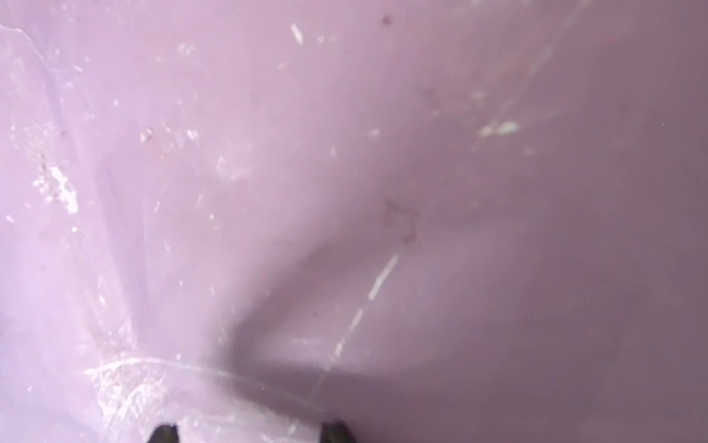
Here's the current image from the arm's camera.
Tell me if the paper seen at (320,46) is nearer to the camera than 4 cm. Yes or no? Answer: No.
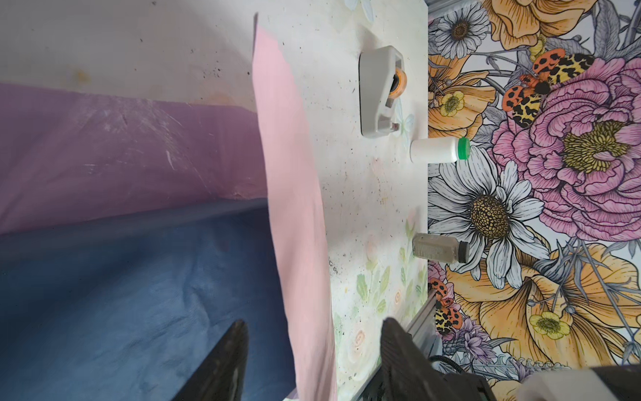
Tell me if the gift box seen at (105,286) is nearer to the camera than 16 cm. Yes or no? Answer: Yes.
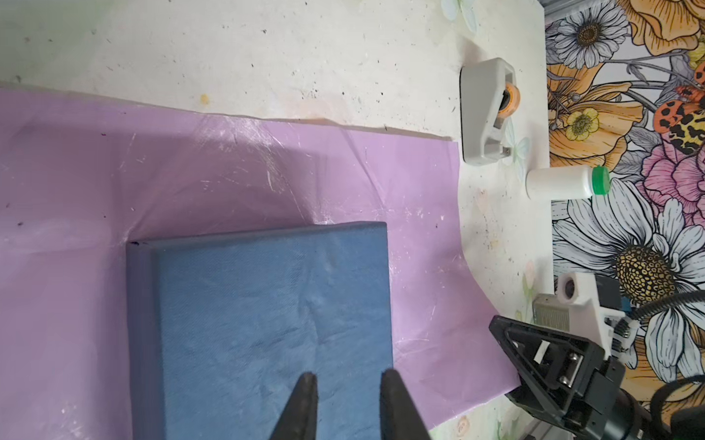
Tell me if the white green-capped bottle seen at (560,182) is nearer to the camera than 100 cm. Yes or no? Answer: Yes.
